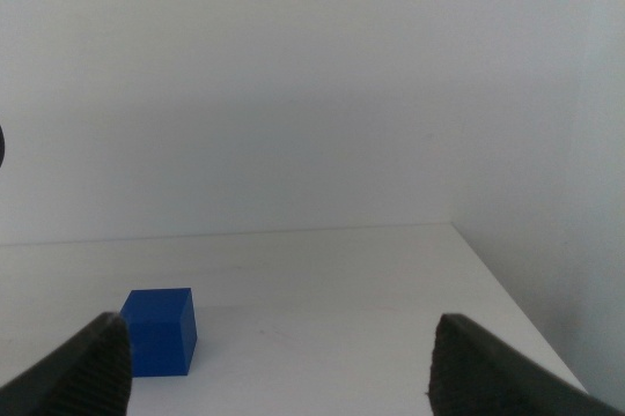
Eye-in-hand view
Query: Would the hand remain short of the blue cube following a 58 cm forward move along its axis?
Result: no
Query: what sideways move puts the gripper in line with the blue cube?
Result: left: 8.0 cm
